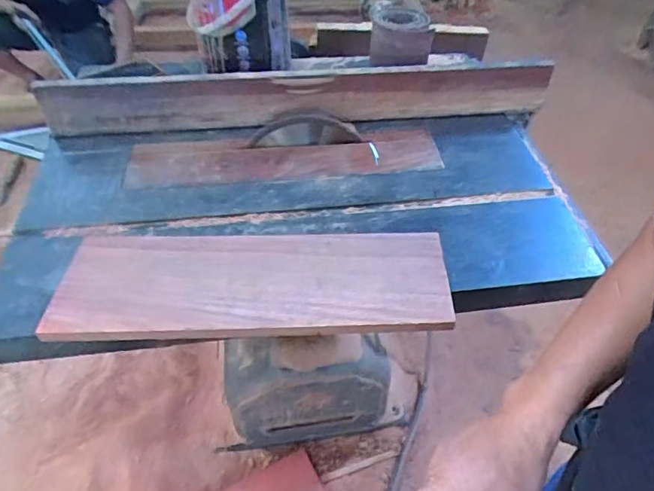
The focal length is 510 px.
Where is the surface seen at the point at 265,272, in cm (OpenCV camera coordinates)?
(-7.8, 3.4, 65.5)

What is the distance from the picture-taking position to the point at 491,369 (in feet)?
4.925

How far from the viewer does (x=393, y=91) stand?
34.77 inches

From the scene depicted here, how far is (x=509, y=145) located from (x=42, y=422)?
130.4 centimetres

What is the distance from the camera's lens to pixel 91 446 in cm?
128.2

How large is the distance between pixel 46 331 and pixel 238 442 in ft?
2.600

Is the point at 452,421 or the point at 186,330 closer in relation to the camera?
the point at 186,330

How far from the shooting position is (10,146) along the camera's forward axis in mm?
2168

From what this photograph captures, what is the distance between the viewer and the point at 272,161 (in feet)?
2.753

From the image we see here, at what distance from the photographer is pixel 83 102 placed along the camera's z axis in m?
0.846

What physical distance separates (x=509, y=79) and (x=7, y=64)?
7.672ft

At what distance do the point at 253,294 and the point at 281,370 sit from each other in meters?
0.537

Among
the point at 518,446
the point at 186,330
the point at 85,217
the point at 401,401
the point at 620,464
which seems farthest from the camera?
the point at 401,401

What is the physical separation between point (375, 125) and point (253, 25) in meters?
0.276

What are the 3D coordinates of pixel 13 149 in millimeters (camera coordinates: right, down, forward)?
(-1268, -390, 2160)

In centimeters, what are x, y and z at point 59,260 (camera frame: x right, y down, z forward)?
(-34.6, 1.9, 68.6)

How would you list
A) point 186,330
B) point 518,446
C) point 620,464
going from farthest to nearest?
1. point 186,330
2. point 518,446
3. point 620,464

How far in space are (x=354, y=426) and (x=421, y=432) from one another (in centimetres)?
22.4

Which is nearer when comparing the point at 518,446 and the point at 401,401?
the point at 518,446

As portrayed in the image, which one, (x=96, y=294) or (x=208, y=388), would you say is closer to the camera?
(x=96, y=294)

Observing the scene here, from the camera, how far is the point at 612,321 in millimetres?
395

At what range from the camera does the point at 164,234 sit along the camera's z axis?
2.340ft

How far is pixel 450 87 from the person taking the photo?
886 mm
